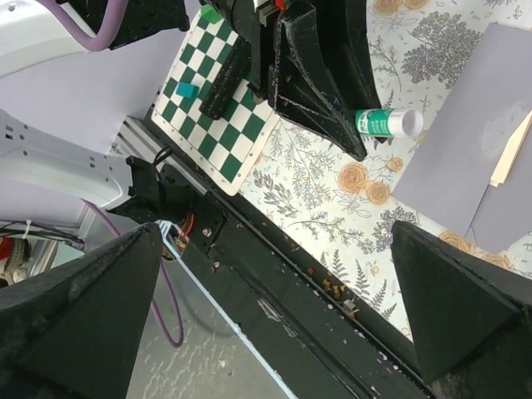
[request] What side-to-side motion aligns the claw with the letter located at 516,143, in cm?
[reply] The horizontal offset in the image from the tool tip to the letter located at 516,143 is 23.9 centimeters right.
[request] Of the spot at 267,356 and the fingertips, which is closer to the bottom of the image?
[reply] The spot at 267,356 is nearer the bottom of the image than the fingertips.
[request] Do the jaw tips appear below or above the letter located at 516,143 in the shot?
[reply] The jaw tips appear below the letter located at 516,143 in the shot.
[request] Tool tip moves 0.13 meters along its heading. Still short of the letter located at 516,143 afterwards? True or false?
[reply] true
